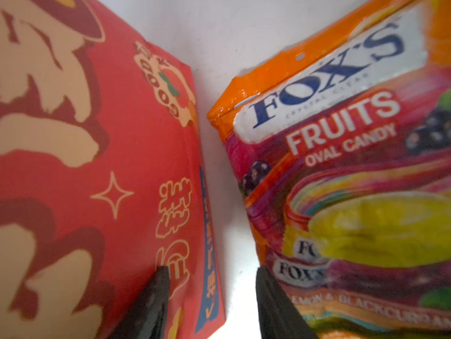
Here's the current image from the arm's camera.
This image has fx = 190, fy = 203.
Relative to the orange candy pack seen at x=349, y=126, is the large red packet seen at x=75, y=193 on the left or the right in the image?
Left.
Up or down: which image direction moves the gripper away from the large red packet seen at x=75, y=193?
Down.
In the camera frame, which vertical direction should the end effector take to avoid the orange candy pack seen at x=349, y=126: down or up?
Down.
